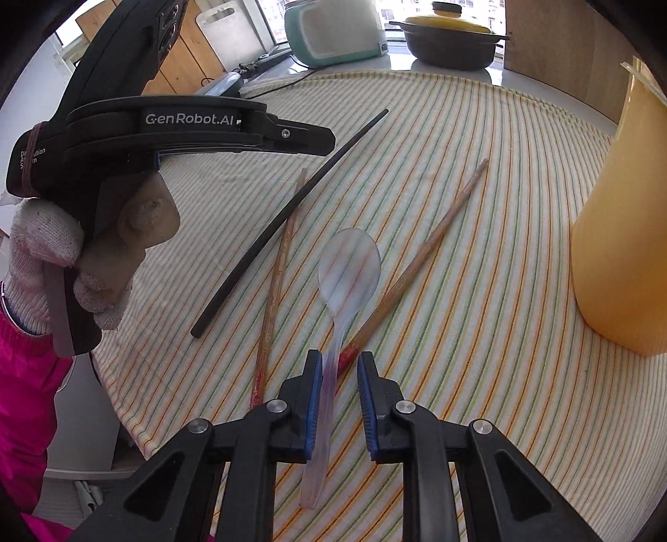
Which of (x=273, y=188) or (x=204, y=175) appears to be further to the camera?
(x=204, y=175)

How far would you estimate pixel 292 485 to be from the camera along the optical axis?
0.11 meters

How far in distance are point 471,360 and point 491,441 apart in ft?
0.21

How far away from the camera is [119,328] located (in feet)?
0.60

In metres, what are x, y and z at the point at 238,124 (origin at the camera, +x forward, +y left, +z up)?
(0.079, 0.037, 0.064)

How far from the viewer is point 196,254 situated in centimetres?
18.9

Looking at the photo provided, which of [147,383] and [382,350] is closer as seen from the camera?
[382,350]

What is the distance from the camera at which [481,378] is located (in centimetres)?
11.0

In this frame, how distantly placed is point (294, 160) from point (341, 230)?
0.10 meters

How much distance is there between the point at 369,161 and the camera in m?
0.19

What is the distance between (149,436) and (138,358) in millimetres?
67

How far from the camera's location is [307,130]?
0.12 m

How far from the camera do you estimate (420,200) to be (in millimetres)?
160

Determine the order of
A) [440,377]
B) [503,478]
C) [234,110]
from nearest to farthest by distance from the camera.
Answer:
[503,478] → [234,110] → [440,377]

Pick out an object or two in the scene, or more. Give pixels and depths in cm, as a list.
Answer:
- striped cloth (479, 258): 13.5 cm

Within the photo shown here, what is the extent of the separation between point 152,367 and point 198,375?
2.13 inches

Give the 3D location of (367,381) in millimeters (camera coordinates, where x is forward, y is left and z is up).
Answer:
(94, -12, -35)

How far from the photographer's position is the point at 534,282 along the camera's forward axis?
0.12m
